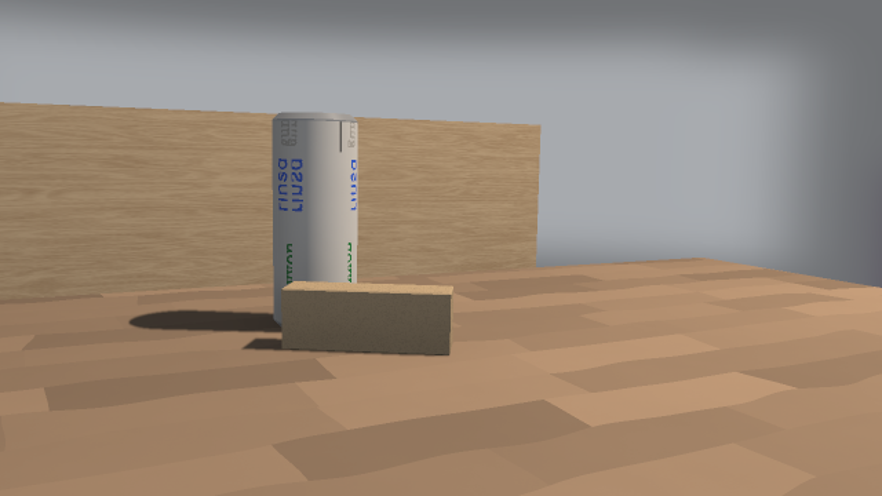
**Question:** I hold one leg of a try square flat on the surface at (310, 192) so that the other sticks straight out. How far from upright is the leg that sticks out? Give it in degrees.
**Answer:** 90°

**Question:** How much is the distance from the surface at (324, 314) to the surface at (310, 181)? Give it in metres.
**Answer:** 0.084 m

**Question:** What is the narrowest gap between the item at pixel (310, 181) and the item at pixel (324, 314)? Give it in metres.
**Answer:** 0.014 m

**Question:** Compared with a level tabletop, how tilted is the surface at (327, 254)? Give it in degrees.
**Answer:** 90°

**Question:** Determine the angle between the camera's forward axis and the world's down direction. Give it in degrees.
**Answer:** 83°

